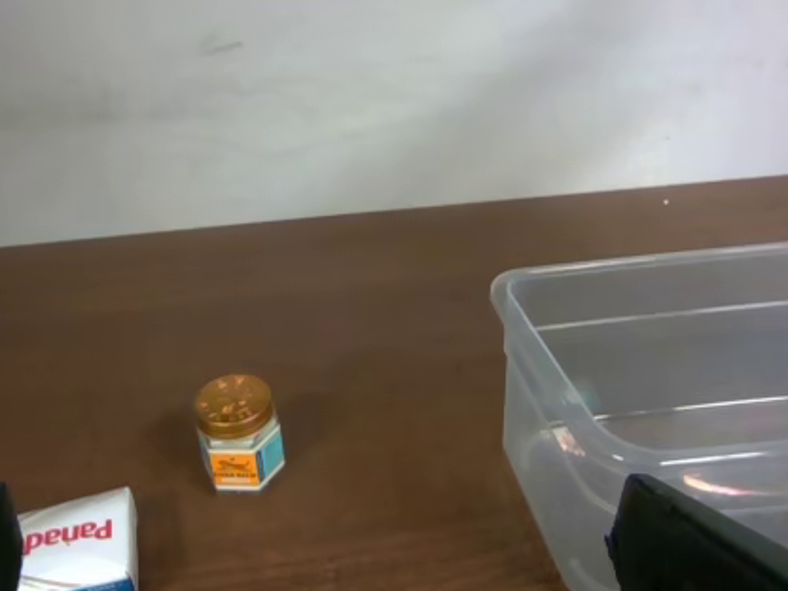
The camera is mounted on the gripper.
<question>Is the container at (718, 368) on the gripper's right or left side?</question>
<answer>Right.</answer>
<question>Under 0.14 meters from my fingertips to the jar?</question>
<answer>No.</answer>
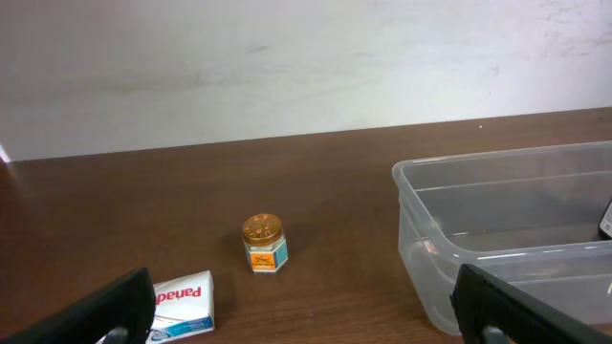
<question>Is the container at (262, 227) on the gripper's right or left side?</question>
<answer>Left.</answer>
